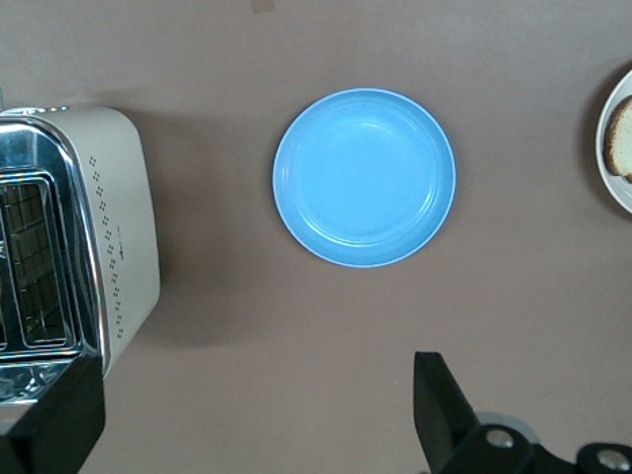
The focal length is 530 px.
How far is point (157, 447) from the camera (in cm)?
65.6
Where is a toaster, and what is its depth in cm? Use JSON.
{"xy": [54, 179], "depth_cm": 41.7}
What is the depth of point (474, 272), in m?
0.61
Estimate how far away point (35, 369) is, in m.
0.44
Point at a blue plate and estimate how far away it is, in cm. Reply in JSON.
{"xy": [364, 169], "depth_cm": 58.5}
